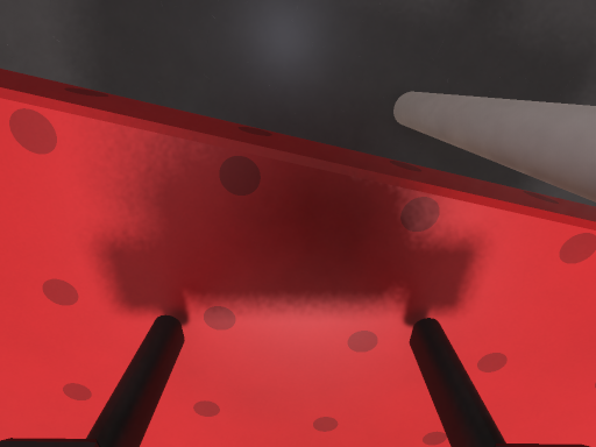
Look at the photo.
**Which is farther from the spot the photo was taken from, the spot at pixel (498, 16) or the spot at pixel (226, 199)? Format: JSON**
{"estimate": "spot at pixel (498, 16)"}

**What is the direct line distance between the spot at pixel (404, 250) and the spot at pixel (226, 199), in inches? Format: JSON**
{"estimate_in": 2.1}

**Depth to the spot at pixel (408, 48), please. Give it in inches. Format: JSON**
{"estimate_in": 29.7}

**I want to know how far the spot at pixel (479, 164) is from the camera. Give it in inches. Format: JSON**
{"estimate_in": 35.1}

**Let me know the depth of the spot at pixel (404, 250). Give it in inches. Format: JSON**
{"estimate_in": 3.4}

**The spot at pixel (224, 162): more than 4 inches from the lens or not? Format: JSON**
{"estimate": false}

